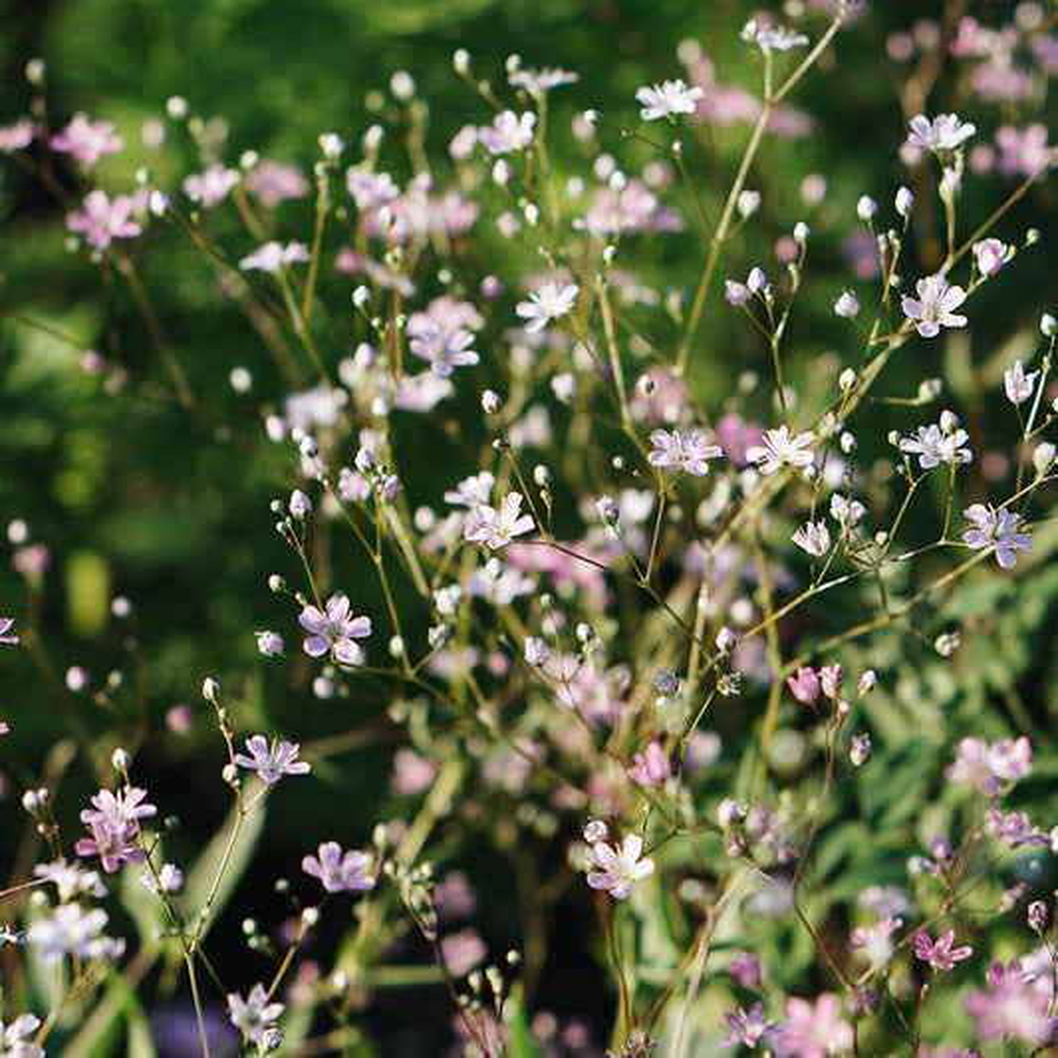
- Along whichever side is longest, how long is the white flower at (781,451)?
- 1.0 centimeters.
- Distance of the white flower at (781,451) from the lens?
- 24.1 centimeters.
